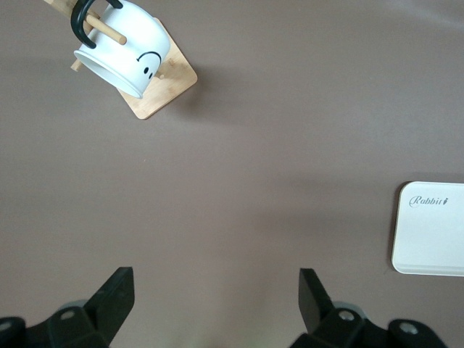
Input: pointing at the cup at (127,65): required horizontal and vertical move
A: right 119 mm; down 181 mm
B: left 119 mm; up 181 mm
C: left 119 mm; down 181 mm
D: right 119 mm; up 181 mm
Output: B
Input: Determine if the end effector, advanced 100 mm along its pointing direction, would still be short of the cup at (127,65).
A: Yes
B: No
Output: A
